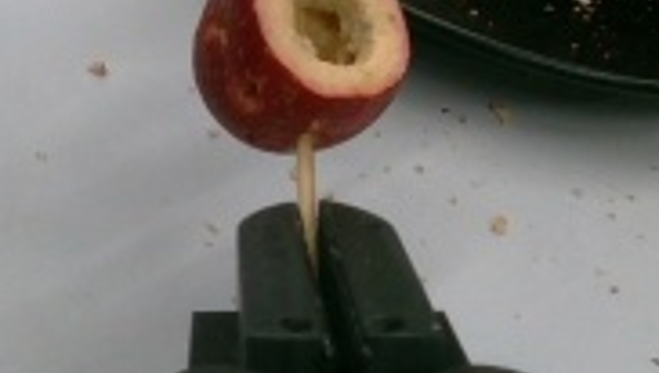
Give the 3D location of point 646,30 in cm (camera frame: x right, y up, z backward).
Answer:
(8.0, 4.0, -21.5)

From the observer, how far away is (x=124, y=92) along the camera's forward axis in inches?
7.01

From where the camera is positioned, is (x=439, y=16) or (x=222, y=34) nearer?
(x=222, y=34)

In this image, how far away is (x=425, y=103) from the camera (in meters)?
0.198

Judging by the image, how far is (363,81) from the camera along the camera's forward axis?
0.298 feet

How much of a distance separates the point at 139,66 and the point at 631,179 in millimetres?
119

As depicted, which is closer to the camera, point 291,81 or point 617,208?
point 291,81

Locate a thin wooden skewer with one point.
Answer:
[302,179]

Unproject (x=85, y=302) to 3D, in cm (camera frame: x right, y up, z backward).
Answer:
(-4.6, -2.2, -14.1)

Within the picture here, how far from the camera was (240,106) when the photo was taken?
93 millimetres

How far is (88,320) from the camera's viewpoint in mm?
139

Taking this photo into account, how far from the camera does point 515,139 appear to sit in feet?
0.643

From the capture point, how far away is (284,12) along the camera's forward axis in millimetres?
88

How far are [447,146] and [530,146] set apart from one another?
0.021 meters

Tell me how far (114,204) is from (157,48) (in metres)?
0.049

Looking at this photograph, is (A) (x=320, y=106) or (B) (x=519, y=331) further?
(B) (x=519, y=331)

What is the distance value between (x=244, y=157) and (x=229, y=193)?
0.44 inches

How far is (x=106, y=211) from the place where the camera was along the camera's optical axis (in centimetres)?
15.5
